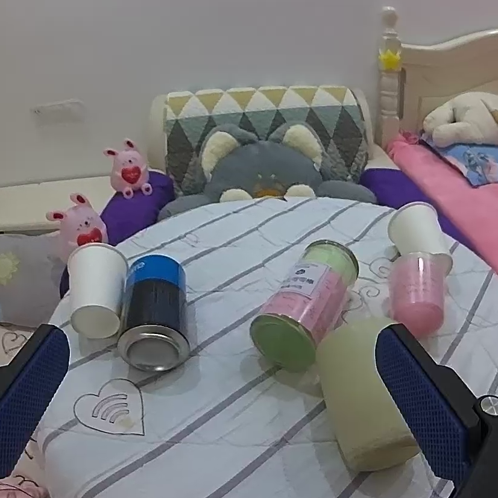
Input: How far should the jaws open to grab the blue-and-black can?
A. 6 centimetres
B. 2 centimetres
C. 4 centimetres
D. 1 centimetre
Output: A
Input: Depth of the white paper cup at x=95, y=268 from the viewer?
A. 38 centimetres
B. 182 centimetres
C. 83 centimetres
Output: A
